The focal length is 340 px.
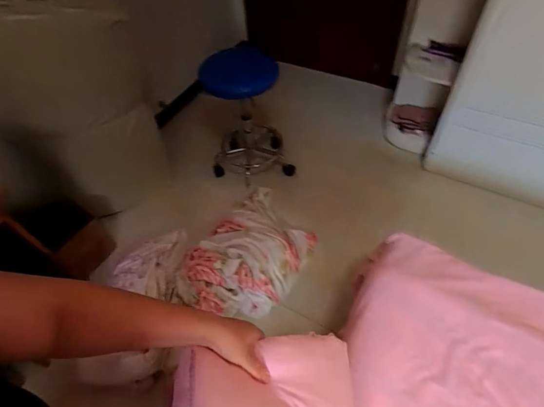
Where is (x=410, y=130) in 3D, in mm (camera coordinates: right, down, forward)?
(737, -387, 1830)

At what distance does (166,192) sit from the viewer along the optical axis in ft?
6.187

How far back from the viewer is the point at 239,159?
5.918 feet

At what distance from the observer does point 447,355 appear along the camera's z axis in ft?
2.632

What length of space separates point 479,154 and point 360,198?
697 millimetres

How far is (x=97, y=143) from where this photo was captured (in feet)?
4.954

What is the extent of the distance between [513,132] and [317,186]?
1056mm

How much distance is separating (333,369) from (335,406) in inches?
1.95

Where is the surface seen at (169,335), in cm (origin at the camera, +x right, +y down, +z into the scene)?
(-13.5, 17.4, 45.3)

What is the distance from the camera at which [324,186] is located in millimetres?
2195

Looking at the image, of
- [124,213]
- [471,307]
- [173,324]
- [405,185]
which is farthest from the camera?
[405,185]

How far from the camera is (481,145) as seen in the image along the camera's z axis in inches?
62.93

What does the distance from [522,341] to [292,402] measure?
65.0 centimetres

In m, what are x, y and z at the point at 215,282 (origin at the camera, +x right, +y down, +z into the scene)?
(-0.226, 0.315, 1.371)

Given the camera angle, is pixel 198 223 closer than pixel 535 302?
No

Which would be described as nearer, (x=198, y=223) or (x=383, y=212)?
(x=198, y=223)

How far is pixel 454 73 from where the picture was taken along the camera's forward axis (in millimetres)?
1466

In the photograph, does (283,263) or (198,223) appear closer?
(283,263)

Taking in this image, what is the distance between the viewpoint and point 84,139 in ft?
4.673

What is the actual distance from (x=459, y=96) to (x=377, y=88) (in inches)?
24.08

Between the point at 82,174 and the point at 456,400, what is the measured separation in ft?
5.159

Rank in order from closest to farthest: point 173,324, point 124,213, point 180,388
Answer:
1. point 173,324
2. point 180,388
3. point 124,213

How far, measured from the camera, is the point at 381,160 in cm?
204.9
